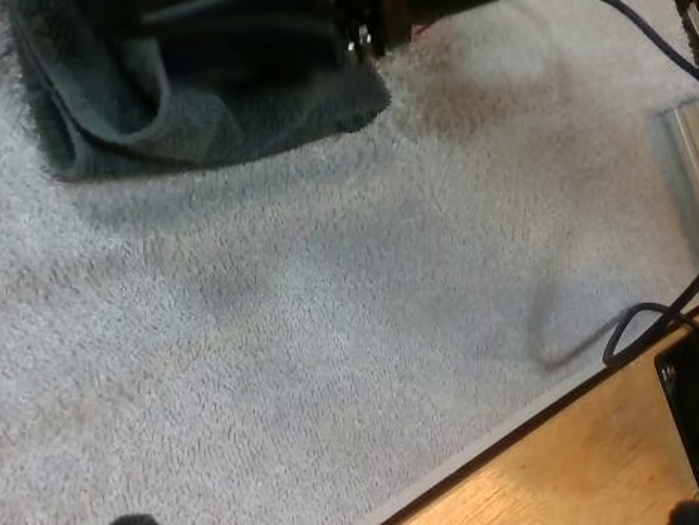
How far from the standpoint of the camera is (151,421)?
320 mm

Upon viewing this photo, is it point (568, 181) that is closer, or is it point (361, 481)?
point (361, 481)

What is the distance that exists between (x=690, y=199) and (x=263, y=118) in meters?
0.36

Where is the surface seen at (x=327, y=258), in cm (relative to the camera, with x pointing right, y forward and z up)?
(-1.0, 38.7, 0.2)

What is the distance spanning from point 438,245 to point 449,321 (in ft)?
0.12

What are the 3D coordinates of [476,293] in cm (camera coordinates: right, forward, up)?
(6.2, 44.4, -1.5)

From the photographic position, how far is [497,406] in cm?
43.7

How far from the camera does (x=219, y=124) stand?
1.157 feet

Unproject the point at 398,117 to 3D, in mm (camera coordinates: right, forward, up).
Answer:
(24, 434, 69)

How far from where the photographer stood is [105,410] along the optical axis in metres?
0.31

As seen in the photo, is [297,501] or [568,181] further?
[568,181]

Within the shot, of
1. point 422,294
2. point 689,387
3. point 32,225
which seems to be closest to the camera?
point 32,225

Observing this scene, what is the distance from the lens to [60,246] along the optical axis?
0.31 meters

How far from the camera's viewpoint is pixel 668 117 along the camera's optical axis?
0.61 metres

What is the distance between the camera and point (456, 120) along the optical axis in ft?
1.51

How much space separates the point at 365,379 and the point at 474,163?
14.0 centimetres

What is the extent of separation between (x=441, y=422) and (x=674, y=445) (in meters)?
0.19

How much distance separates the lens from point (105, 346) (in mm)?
315

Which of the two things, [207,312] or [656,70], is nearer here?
[207,312]

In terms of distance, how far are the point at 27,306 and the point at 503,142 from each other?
0.27 metres

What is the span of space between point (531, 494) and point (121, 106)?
0.26 m

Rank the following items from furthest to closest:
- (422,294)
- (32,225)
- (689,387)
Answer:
(689,387), (422,294), (32,225)

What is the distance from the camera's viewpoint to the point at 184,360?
333 mm
